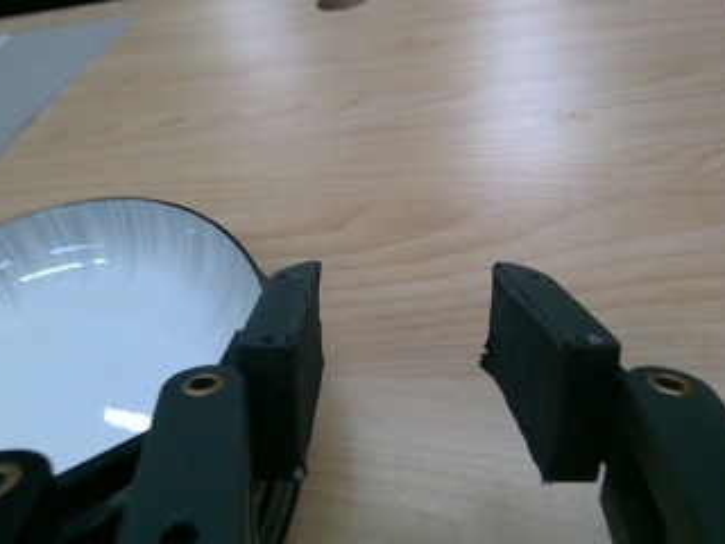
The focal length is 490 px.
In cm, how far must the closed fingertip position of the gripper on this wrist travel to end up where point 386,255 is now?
9.9

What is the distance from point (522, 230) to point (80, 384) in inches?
7.21

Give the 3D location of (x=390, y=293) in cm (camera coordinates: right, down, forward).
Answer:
(1.1, 0.9, 19.7)

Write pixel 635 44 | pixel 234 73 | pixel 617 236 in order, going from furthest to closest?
1. pixel 234 73
2. pixel 635 44
3. pixel 617 236

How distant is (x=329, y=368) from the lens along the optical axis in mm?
180

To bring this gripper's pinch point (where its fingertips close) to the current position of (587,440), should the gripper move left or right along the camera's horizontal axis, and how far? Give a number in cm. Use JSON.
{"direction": "right", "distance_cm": 2.5}

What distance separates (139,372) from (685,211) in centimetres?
21.9

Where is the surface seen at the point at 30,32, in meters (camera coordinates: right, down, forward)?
(-0.341, -0.246, 0.505)

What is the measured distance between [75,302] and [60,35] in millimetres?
419

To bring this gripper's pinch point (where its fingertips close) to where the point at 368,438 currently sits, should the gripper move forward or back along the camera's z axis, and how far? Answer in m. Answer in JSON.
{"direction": "forward", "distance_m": 0.048}

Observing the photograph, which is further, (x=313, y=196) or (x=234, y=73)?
(x=234, y=73)

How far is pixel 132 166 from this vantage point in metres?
0.297

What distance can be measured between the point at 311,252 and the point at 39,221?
108 mm

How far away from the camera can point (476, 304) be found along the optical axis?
0.607 ft

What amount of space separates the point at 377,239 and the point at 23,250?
142 millimetres

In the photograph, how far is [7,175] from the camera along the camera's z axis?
32.1cm

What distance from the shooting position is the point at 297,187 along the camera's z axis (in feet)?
0.823

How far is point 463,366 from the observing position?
17.0 cm

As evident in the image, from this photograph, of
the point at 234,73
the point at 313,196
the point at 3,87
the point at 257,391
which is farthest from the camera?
the point at 3,87

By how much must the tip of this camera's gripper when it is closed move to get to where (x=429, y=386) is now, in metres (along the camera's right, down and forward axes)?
(0.013, 0.033, 0.056)

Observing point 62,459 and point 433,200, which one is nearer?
point 62,459

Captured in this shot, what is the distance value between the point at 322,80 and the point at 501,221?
0.171m

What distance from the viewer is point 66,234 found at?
0.640ft

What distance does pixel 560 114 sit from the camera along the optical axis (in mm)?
247

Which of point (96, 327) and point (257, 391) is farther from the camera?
point (96, 327)

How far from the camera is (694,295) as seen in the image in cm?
16.9

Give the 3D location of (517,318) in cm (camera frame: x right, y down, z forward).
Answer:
(2.8, 0.8, 8.9)
